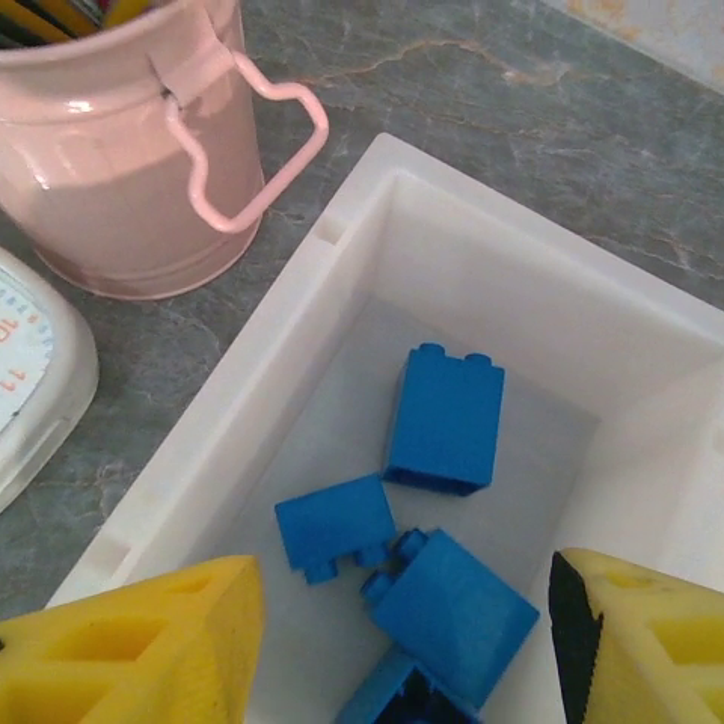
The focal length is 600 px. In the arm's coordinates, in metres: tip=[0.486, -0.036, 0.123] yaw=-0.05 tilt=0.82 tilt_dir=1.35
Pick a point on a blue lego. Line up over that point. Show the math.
Blue lego: pixel (335, 521)
Where the gripper would land: (346, 581)
Gap right in the picture ≈ -0.006 m
Gap up in the picture ≈ 0.017 m
Picture right, in the arm's axes = (cos(yaw), sin(yaw)) = (cos(-0.05), sin(-0.05)) = (0.999, -0.050)
Picture up, in the arm's axes = (-sin(yaw), cos(yaw)) = (0.050, 0.999)
Move = gap right * picture right + gap up * picture up = -0.006 * (0.999, -0.050) + 0.017 * (0.050, 0.999) = (-0.005, 0.017) m
New position = tip + move = (0.486, -0.036) + (-0.005, 0.017) = (0.481, -0.019) m
Distance to move = sqrt((-0.005)^2 + 0.017^2) = 0.018 m
Already lined up (within 0.02 m)? 0.018 < 0.02, so yes
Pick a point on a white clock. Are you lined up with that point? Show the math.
White clock: pixel (6, 353)
Where the gripper would land: (346, 581)
Gap right in the picture ≈ -0.104 m
Gap up in the picture ≈ 0.064 m
Picture right, in the arm's axes = (cos(yaw), sin(yaw)) = (cos(-0.05), sin(-0.05)) = (0.999, -0.050)
Picture up, in the arm's axes = (-sin(yaw), cos(yaw)) = (0.050, 0.999)
Move = gap right * picture right + gap up * picture up = -0.104 * (0.999, -0.050) + 0.064 * (0.050, 0.999) = (-0.101, 0.069) m
New position = tip + move = (0.486, -0.036) + (-0.101, 0.069) = (0.385, 0.033) m
Distance to move = sqrt((-0.101)^2 + 0.069^2) = 0.122 m
Lined up (within 0.02 m)? 0.122 >= 0.02, so no
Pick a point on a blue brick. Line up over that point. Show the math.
Blue brick: pixel (442, 607)
Where the gripper would land: (346, 581)
Gap right in the picture ≈ 0.024 m
Gap up in the picture ≈ -0.007 m
Picture right, in the arm's axes = (cos(yaw), sin(yaw)) = (cos(-0.05), sin(-0.05)) = (0.999, -0.050)
Picture up, in the arm's axes = (-sin(yaw), cos(yaw)) = (0.050, 0.999)
Move = gap right * picture right + gap up * picture up = 0.024 * (0.999, -0.050) + (-0.007) * (0.050, 0.999) = (0.024, -0.008) m
New position = tip + move = (0.486, -0.036) + (0.024, -0.008) = (0.510, -0.044) m
Distance to move = sqrt(0.024^2 + (-0.008)^2) = 0.025 m
Already lined up (within 0.02 m)? 0.025 >= 0.02, so no
